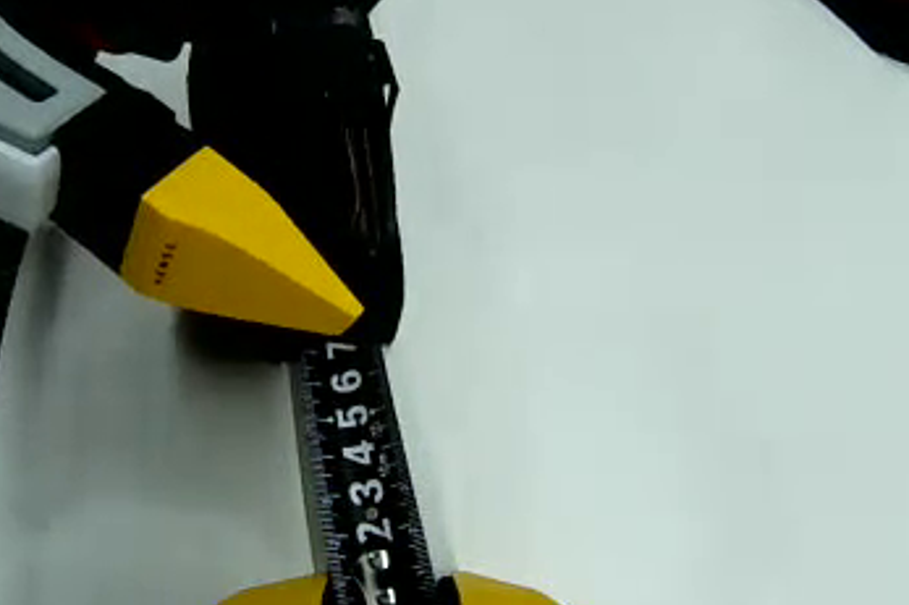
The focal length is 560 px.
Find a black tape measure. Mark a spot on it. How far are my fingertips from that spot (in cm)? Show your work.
Where the fingertips would meet: at (407, 553), depth ≈ 12.5 cm
Black tape measure: at (360, 485), depth ≈ 11.5 cm
Forward = object depth − fingertip depth = 11.5 − 12.5 = -1.0 cm
Right of the fingertips ≈ -1.1 cm
Down from the fingertips ≈ -2.2 cm
Distance = √(forward² + right² + down²) = √((-1.0)² + (-1.1)² + (-2.2)²) = 2.7 cm
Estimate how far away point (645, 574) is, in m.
0.121
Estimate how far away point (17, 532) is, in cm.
12.9
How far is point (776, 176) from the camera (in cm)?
19.3
